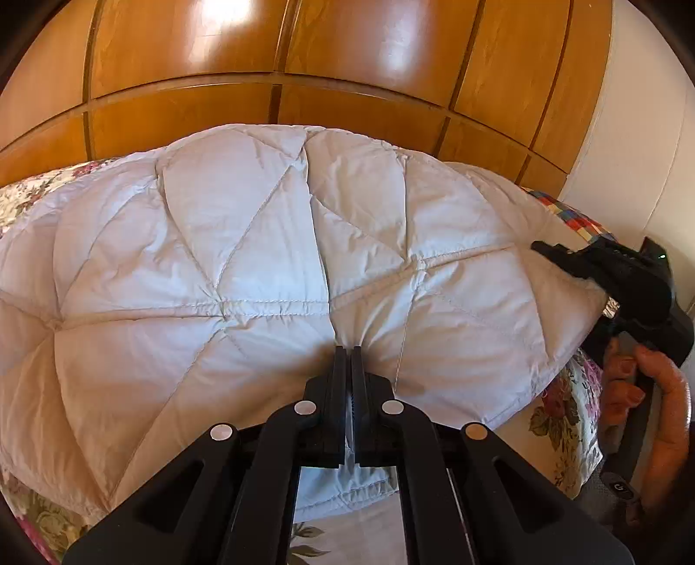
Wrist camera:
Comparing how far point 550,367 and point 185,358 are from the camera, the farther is point 550,367.
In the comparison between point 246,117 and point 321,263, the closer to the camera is point 321,263.
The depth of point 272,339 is twelve centimetres.
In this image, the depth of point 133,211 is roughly twelve centimetres.
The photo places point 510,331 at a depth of fourteen centimetres.
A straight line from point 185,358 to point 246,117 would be forty-seven centimetres long.
